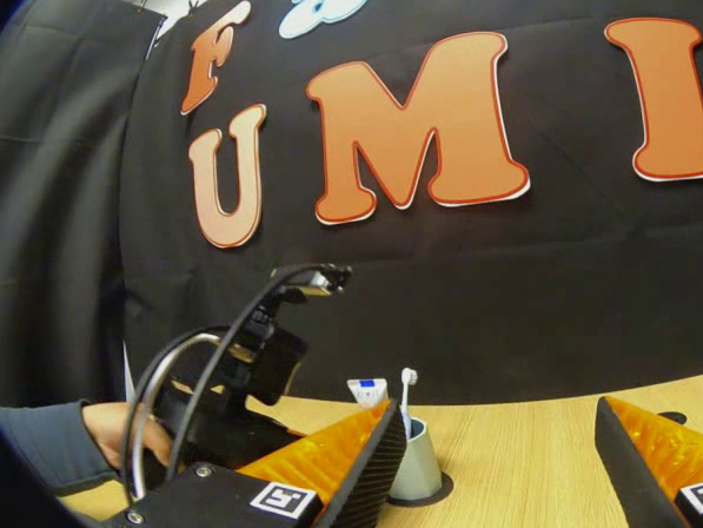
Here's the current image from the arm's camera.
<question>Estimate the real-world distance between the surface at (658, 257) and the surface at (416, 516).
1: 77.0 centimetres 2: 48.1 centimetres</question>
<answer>2</answer>
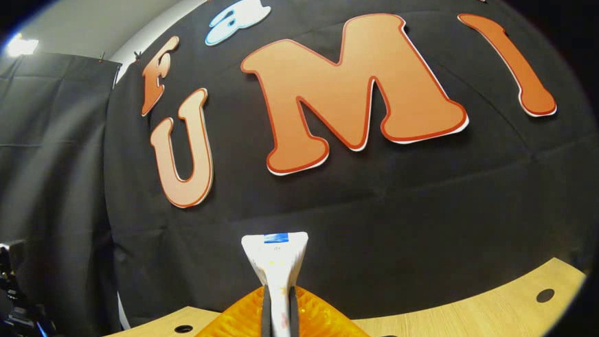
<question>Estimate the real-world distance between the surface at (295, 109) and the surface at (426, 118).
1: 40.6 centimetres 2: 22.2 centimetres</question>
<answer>2</answer>
